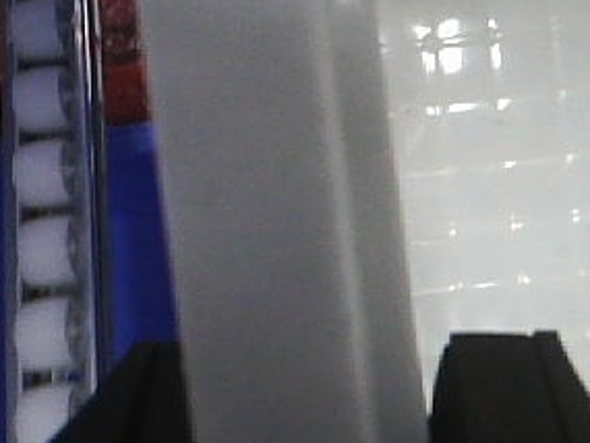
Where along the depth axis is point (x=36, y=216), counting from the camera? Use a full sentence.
Measured from the camera, point (x=36, y=216) is 17.7in away.
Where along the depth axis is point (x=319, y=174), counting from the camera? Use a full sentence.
Measured from the camera, point (x=319, y=174) is 2.9in away.
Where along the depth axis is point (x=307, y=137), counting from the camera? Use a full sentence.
Measured from the camera, point (x=307, y=137) is 2.8in away.
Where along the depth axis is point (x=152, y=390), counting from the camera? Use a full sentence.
Measured from the camera, point (x=152, y=390) is 4.3in away.
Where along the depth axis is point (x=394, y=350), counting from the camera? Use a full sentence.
Measured from the camera, point (x=394, y=350) is 3.4in away.
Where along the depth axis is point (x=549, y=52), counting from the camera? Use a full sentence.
Measured from the camera, point (x=549, y=52) is 11.7in away.
